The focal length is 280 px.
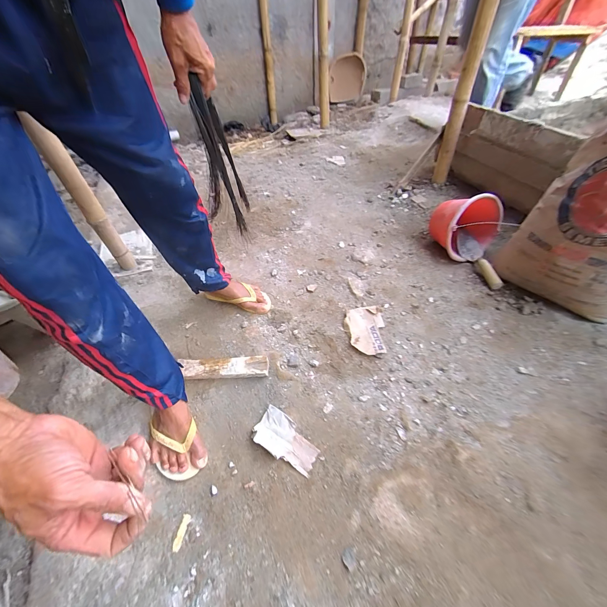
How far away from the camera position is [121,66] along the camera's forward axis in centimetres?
42.5

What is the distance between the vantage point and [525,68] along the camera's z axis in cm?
186.7

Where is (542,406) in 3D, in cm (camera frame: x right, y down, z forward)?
(58.0, 25.0, 68.7)

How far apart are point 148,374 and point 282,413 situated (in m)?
0.323

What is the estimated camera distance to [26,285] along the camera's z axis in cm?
35.7

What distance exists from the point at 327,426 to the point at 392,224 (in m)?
0.972

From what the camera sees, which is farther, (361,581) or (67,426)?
(361,581)

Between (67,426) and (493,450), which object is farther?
(493,450)

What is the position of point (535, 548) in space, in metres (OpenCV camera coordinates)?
(0.435, 0.461, 0.533)

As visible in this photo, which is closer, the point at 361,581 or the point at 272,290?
the point at 361,581

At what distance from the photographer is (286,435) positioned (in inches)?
27.07

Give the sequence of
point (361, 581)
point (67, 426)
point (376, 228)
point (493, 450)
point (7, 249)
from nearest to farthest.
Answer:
point (67, 426), point (7, 249), point (361, 581), point (493, 450), point (376, 228)

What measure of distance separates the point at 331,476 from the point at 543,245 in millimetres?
895

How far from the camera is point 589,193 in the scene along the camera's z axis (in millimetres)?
772

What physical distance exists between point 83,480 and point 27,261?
0.282 meters

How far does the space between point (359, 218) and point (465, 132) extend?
28.33 inches

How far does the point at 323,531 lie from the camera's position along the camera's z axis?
1.868 ft

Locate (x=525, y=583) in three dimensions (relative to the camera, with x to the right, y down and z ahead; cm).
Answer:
(39.1, 49.3, 49.9)

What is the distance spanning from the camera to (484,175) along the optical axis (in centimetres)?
135.1

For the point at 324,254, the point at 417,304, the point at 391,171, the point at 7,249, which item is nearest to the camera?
the point at 7,249

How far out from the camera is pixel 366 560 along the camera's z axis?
53.9 centimetres

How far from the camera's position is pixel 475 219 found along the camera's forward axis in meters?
1.145

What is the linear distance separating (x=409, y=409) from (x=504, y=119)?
4.425 ft
